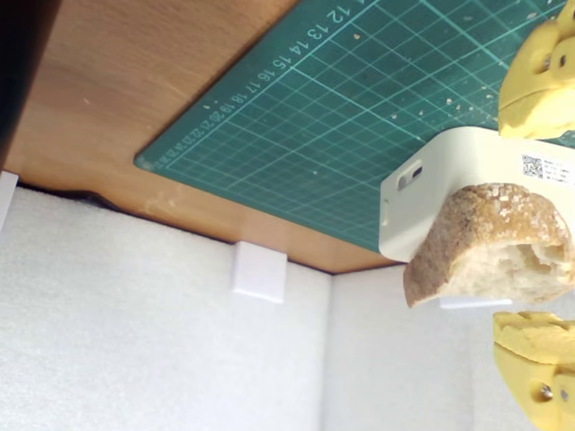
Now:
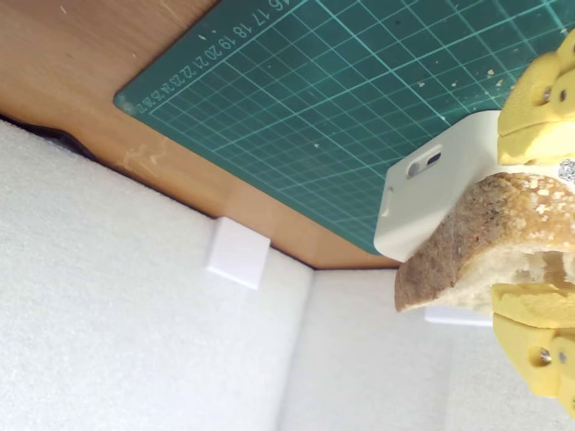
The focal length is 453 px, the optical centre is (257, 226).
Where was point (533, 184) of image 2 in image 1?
[495, 193]
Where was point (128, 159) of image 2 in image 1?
[149, 206]
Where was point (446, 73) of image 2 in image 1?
[413, 106]
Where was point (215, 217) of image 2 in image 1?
[233, 243]
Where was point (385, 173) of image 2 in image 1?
[379, 187]
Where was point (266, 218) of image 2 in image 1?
[280, 236]
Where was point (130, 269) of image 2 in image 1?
[165, 304]
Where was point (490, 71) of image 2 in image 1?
[449, 100]
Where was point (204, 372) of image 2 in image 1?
[246, 386]
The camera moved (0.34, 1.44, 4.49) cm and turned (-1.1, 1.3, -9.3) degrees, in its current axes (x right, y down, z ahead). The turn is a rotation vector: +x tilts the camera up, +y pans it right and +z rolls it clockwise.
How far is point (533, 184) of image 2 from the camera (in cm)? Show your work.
Same point in image 1: (495, 193)
Lens distortion: small
Corrected for the turn = (495, 193) rotated by (1.1, -1.3, 9.3) degrees = (485, 222)
Disparity in x = 485 − 533 = -48 px
Pixels from centre = 485 − 257 = 228 px
Depth = (focal length × move right − pixels from centre × move ahead) ÷ disparity = (453 × 0.34 − 228 × 4.49) ÷ (-48) = (154.02 − 1023.72) ÷ (-48) = -869.7 ÷ (-48) = 18.1 cm
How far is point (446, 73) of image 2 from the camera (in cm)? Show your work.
Same point in image 1: (413, 106)
Lens distortion: small
Corrected for the turn = (413, 106) rotated by (1.1, -1.3, 9.3) degrees = (420, 124)
Disparity in y = 124 − 73 = 51 px
Pixels from centre = 124 − 226 = -102 px
Depth = (focal length × move down − pixels from centre × move ahead) ÷ disparity = (453 × 1.44 − (-102) × 4.49) ÷ 51 = (652.32 − (-457.98)) ÷ 51 = 1110.3 ÷ 51 = 21.8 cm
